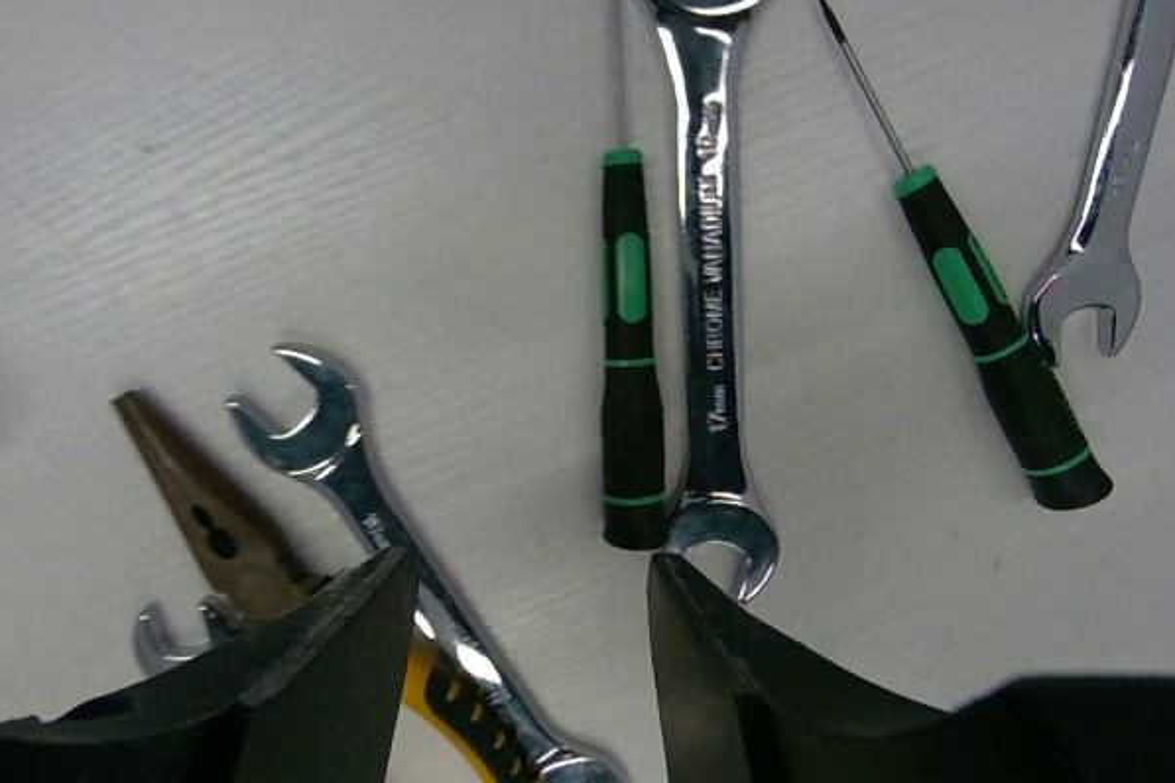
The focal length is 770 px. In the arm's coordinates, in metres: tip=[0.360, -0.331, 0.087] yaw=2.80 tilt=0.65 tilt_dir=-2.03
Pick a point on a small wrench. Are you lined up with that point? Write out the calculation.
Small wrench: pixel (719, 508)
Where the gripper would land if it went straight down: (517, 491)
Error right in the picture ≈ 0.055 m
Error up in the picture ≈ -0.005 m
Picture right, in the arm's axes = (cos(yaw), sin(yaw)) = (cos(2.80), sin(2.80)) = (-0.942, 0.335)
Picture up, in the arm's axes = (-sin(yaw), cos(yaw)) = (-0.335, -0.942)
Move = error right * picture right + error up * picture up = 0.055 * (-0.942, 0.335) + (-0.005) * (-0.335, -0.942) = (-0.050, 0.023) m
Target = tip + move = (0.360, -0.331) + (-0.050, 0.023) = (0.310, -0.308) m
Length of the move = sqrt((-0.050)^2 + 0.023^2) = 0.055 m
Lined up (within 0.02 m)? 0.055 >= 0.02, so no
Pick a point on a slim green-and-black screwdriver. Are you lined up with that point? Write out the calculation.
Slim green-and-black screwdriver: pixel (1030, 408)
Where the gripper would land if it went straight down: (517, 491)
Error right in the picture ≈ 0.129 m
Error up in the picture ≈ 0.025 m
Picture right, in the arm's axes = (cos(yaw), sin(yaw)) = (cos(2.80), sin(2.80)) = (-0.942, 0.335)
Picture up, in the arm's axes = (-sin(yaw), cos(yaw)) = (-0.335, -0.942)
Move = error right * picture right + error up * picture up = 0.129 * (-0.942, 0.335) + 0.025 * (-0.335, -0.942) = (-0.130, 0.020) m
Target = tip + move = (0.360, -0.331) + (-0.130, 0.020) = (0.230, -0.311) m
Length of the move = sqrt((-0.130)^2 + 0.020^2) = 0.132 m
Lined up (within 0.02 m)? 0.132 >= 0.02, so no
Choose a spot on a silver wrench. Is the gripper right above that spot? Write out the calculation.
Silver wrench: pixel (1087, 272)
Where the gripper would land if it went straight down: (517, 491)
Error right in the picture ≈ 0.146 m
Error up in the picture ≈ 0.058 m
Picture right, in the arm's axes = (cos(yaw), sin(yaw)) = (cos(2.80), sin(2.80)) = (-0.942, 0.335)
Picture up, in the arm's axes = (-sin(yaw), cos(yaw)) = (-0.335, -0.942)
Move = error right * picture right + error up * picture up = 0.146 * (-0.942, 0.335) + 0.058 * (-0.335, -0.942) = (-0.157, -0.006) m
Target = tip + move = (0.360, -0.331) + (-0.157, -0.006) = (0.203, -0.337) m
Length of the move = sqrt((-0.157)^2 + (-0.006)^2) = 0.157 m
Lined up (within 0.02 m)? 0.157 >= 0.02, so no
